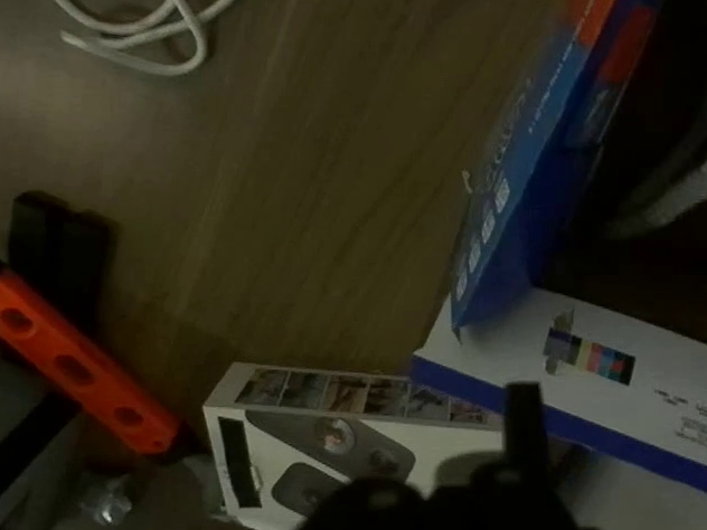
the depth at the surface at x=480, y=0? About 491 millimeters from the camera.
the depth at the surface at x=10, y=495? About 637 millimeters from the camera.
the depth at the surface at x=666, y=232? About 518 millimeters from the camera.
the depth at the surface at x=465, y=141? About 535 millimeters from the camera.
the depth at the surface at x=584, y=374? About 346 millimeters from the camera.
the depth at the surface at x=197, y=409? About 708 millimeters from the camera.
